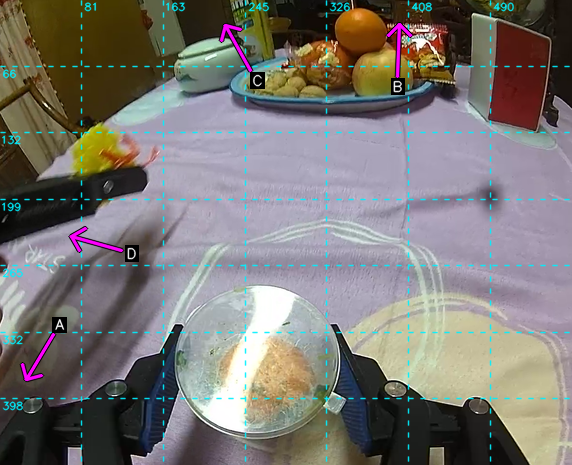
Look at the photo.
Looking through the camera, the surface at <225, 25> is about 71.6 inches away.
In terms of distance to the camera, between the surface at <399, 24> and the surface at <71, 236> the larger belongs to the surface at <399, 24>.
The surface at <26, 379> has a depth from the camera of 5.1 inches.
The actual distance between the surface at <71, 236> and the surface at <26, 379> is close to 5.8 inches.
